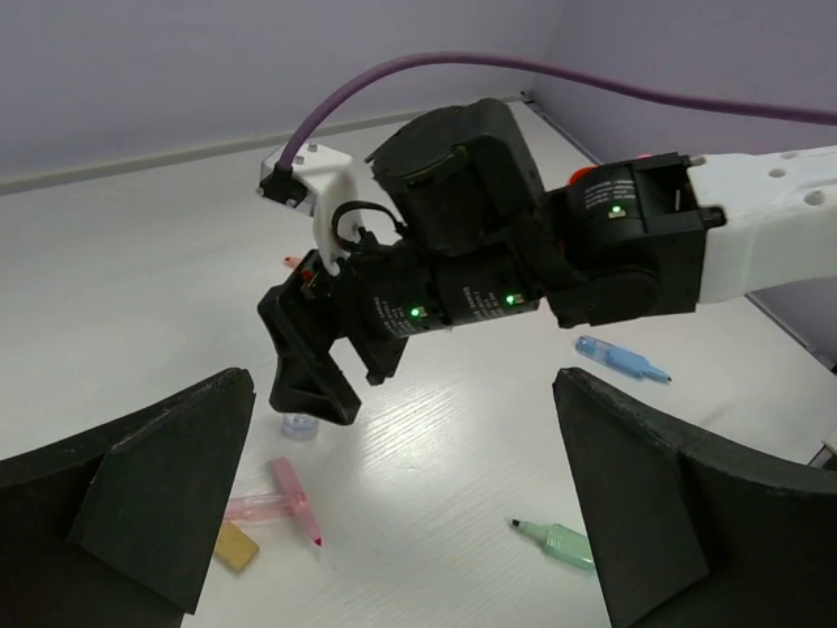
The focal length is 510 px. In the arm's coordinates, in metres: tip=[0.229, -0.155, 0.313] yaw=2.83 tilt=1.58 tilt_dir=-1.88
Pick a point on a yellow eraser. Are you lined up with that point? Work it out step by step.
Yellow eraser: pixel (237, 548)
Spot straight below the gripper: (327, 595)
Error right in the image ≈ -0.071 m
Error up in the image ≈ 0.027 m
Image right, in the arm's axes = (cos(yaw), sin(yaw)) = (cos(2.83), sin(2.83)) = (-0.952, 0.307)
Image up, in the arm's axes = (-sin(yaw), cos(yaw)) = (-0.307, -0.952)
Move = error right × image right + error up × image up = -0.071 × (-0.952, 0.307) + 0.027 × (-0.307, -0.952) = (0.059, -0.048) m
Target = tip + move = (0.229, -0.155) + (0.059, -0.048) = (0.288, -0.203) m
Distance to move = √(0.059² + (-0.048)²) = 0.076 m
Lined up (within 0.02 m)? 0.076 ≥ 0.02, so no
